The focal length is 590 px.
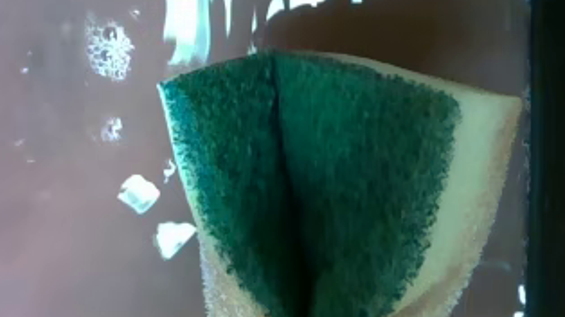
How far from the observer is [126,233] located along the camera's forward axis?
163mm

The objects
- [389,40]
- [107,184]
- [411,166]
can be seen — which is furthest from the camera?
[107,184]

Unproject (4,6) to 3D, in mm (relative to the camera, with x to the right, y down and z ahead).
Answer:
(-69, -38, 146)

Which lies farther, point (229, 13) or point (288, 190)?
point (229, 13)

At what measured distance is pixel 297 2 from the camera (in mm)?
133

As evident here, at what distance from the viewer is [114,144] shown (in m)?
0.154

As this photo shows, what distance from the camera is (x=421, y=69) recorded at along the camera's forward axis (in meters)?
0.133

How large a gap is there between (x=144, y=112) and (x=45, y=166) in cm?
3.4

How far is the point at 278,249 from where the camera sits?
88 mm

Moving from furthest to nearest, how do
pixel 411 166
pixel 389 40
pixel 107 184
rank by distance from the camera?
pixel 107 184, pixel 389 40, pixel 411 166

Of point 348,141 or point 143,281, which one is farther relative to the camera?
point 143,281

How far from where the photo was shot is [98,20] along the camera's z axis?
14.3cm

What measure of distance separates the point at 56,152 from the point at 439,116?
0.109 meters

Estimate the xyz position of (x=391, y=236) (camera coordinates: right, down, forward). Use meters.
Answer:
(0.016, 0.011, 0.086)

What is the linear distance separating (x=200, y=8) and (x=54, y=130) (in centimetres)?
5.2

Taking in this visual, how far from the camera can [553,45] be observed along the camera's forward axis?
0.399ft

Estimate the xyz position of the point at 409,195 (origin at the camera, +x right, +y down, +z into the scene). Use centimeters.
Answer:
(1.9, 0.5, 8.6)

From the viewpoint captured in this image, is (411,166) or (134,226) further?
(134,226)

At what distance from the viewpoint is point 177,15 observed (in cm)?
13.9

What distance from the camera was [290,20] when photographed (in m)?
0.135

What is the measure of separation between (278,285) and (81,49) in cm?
9.1

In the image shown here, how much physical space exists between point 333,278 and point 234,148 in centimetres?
2.5
